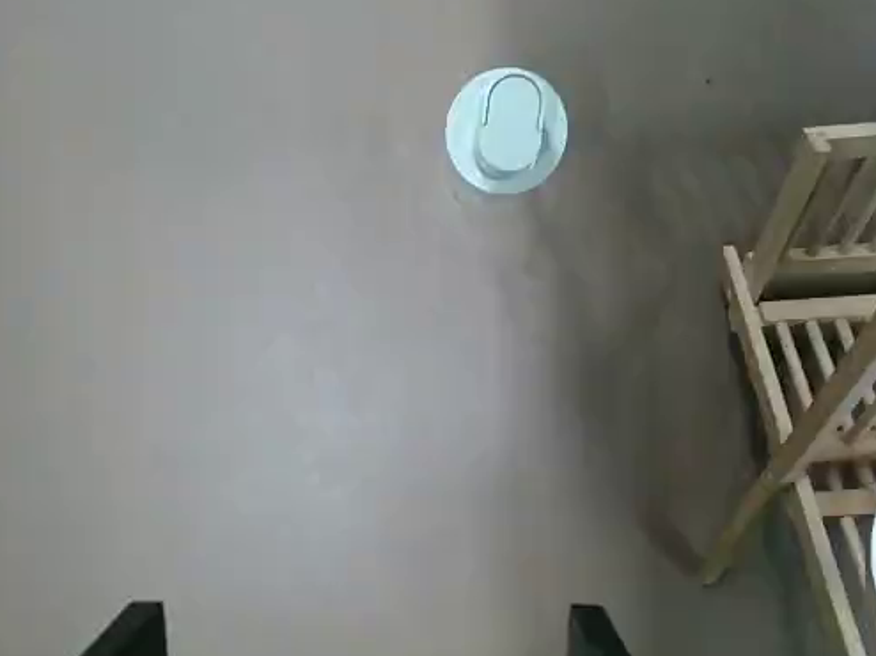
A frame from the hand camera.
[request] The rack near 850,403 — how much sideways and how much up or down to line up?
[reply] 25.1 cm right and 1.6 cm up.
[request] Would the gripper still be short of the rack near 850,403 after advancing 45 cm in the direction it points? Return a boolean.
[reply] false
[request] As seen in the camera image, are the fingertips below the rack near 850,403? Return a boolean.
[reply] True.
